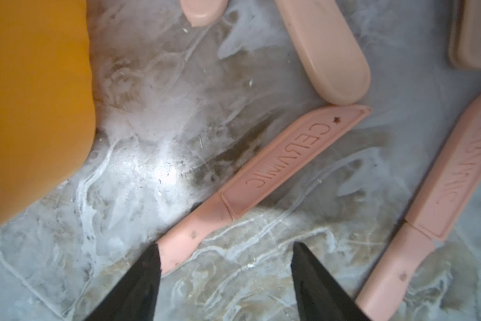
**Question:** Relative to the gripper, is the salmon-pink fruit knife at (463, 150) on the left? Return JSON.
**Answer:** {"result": false}

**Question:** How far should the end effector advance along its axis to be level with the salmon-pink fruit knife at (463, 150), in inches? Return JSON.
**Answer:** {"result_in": 1.0}

